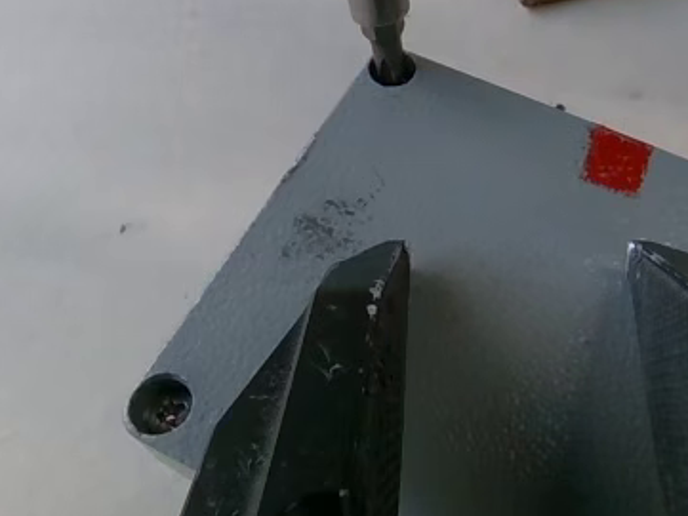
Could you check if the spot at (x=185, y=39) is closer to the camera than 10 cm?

Nope

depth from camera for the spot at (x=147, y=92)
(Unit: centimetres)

19.0

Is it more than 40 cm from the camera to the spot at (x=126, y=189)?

Nope

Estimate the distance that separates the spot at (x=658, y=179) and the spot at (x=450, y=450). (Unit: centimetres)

5.2

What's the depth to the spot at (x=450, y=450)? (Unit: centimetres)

9.6

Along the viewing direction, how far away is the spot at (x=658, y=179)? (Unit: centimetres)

11.0

